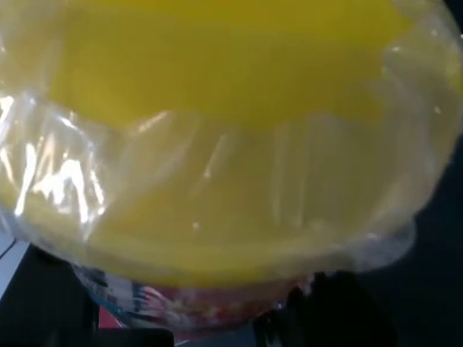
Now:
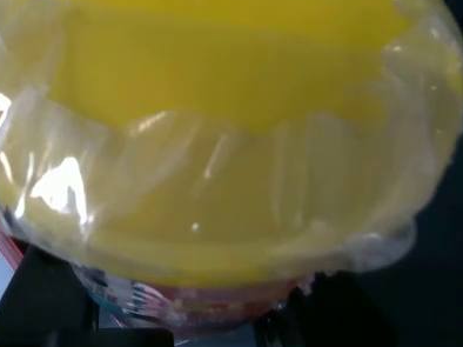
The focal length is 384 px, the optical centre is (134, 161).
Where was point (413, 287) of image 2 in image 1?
[428, 268]
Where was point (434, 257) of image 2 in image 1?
[448, 241]
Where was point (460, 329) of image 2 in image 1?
out of view
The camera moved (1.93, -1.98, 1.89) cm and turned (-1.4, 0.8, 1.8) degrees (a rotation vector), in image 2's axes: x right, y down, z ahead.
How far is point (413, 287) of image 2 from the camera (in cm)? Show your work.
Same point in image 1: (428, 268)
Lens distortion: small
Corrected for the turn = (428, 268) rotated by (1.4, -0.8, -1.8) degrees = (421, 248)
Parallax in y = 248 - 287 = -39 px
Pixels from centre = 248 - 161 = 87 px
Depth = (focal length · move down - pixels from centre · move ahead) / parallax = (384 · (-1.98) - 87 · 1.89) / (-39) = (-760.32 - 164.43) / (-39) = -924.75 / (-39) = 23.7 cm
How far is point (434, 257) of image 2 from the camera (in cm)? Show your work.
Same point in image 1: (448, 241)
Lens distortion: small
Corrected for the turn = (448, 241) rotated by (1.4, -0.8, -1.8) degrees = (440, 221)
Parallax in y = 221 - 257 = -36 px
Pixels from centre = 221 - 161 = 60 px
Depth = (focal length · move down - pixels from centre · move ahead) / parallax = (384 · (-1.98) - 60 · 1.89) / (-36) = (-760.32 - 113.4) / (-36) = -873.72 / (-36) = 24.3 cm
